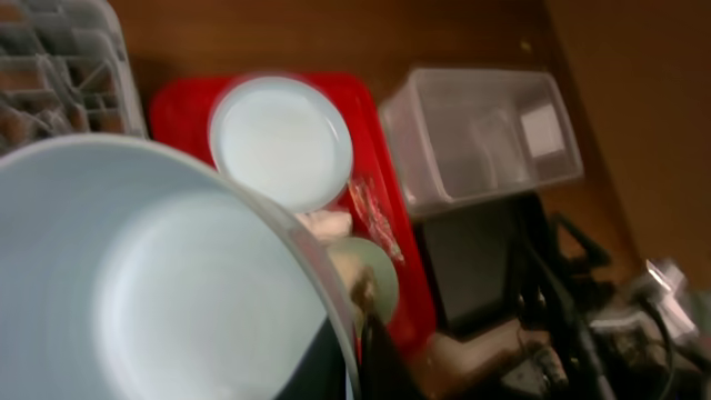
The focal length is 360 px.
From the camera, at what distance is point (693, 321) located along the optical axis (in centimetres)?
28.5

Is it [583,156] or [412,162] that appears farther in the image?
[583,156]

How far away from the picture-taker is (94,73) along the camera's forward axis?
1.258ft

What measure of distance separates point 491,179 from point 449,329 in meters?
0.267

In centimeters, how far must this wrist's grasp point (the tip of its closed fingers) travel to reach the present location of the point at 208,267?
8.2

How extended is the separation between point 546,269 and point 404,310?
215 millimetres

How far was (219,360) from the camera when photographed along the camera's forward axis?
149 mm

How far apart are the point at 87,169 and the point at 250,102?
0.364 m

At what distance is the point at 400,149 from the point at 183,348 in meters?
0.421

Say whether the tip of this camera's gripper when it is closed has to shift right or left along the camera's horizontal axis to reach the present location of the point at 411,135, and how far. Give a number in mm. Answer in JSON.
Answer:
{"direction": "right", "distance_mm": 74}

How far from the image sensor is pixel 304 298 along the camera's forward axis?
0.481 ft

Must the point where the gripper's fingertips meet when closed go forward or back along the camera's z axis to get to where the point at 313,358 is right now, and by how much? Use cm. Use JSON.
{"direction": "back", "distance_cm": 2.8}

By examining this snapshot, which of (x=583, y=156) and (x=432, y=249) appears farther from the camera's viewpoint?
(x=583, y=156)

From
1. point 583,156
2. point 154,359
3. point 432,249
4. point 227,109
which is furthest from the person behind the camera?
point 583,156

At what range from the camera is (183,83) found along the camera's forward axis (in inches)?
16.66

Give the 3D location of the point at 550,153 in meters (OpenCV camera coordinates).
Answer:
(0.331, -0.080, 0.611)

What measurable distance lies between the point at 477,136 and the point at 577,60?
0.377 metres

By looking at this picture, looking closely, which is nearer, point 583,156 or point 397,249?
point 397,249

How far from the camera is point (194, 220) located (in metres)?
0.147

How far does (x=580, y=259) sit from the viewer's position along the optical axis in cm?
39.8

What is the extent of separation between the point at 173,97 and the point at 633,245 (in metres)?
0.922

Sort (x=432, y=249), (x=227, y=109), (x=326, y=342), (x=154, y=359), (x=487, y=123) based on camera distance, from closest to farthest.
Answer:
(x=326, y=342) → (x=154, y=359) → (x=227, y=109) → (x=432, y=249) → (x=487, y=123)

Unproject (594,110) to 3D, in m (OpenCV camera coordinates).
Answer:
(0.525, -0.199, 0.784)

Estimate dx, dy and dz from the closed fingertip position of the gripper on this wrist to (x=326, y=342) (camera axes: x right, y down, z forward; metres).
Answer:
(-0.005, -0.005, -0.022)

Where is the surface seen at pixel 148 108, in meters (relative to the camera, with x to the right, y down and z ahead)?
(-0.239, -0.107, 0.412)

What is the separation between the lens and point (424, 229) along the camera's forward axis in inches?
21.11

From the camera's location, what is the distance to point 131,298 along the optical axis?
147mm
